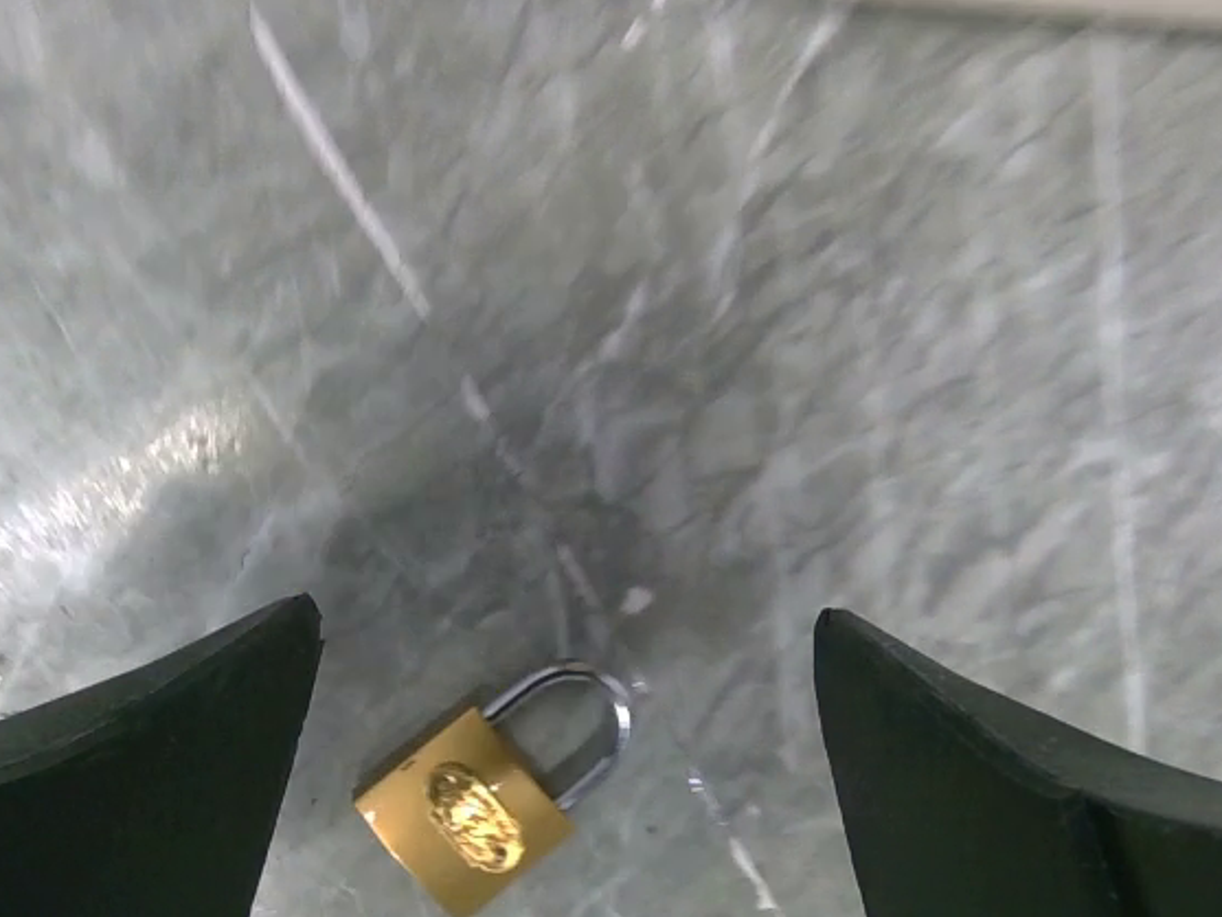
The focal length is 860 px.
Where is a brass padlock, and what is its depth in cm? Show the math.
Location: (457, 812)
Endpoints: (402, 863), (619, 685)
Apparent size = √((619 - 402)² + (863 - 685)²) = 281 px
Real size ≈ 5.9 cm
Depth = focal length · real size / apparent size = 860 · 5.9 / 281 = 18.1 cm
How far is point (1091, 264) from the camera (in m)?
0.219
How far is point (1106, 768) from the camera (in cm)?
8.1
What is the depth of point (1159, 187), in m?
0.223
